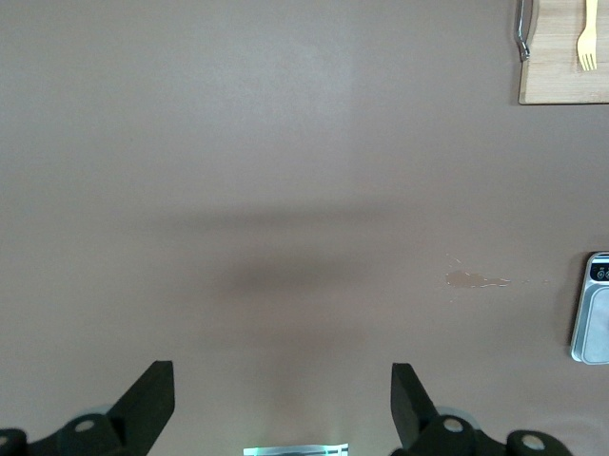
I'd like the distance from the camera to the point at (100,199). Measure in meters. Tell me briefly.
Relative to the camera, the point at (100,199) sits at a depth of 0.544 m.
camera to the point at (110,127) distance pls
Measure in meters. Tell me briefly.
The z-distance from the camera to the point at (110,127) is 0.519 m.
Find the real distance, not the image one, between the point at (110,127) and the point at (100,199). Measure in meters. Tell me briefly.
The distance separating the point at (110,127) and the point at (100,199) is roughly 0.106 m.
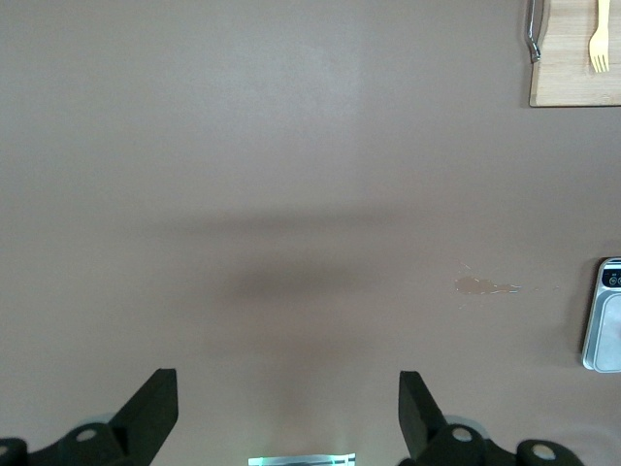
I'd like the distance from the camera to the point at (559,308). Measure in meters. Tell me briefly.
Relative to the camera, the point at (559,308) sits at a depth of 0.633 m.
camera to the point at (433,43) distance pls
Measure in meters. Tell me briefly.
The z-distance from the camera to the point at (433,43) is 0.512 m.
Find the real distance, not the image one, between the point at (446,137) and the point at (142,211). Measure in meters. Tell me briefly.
The distance separating the point at (446,137) and the point at (142,211) is roughly 0.459 m.
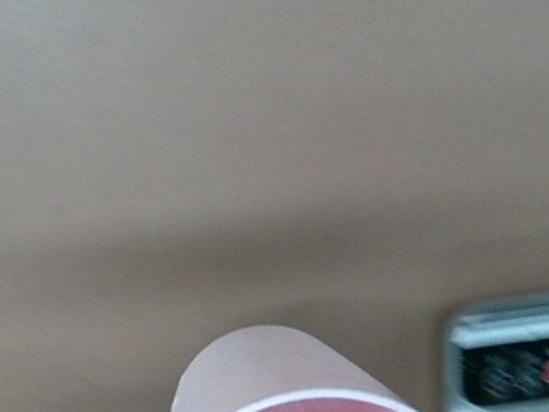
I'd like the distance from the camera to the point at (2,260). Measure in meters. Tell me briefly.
Relative to the camera, the point at (2,260) sits at a depth of 0.299 m.
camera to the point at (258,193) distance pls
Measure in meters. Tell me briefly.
The z-distance from the camera to the point at (258,193) is 0.316 m.
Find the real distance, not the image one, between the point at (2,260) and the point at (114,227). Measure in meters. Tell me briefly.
The distance separating the point at (2,260) and the point at (114,227) is roughly 0.051 m.
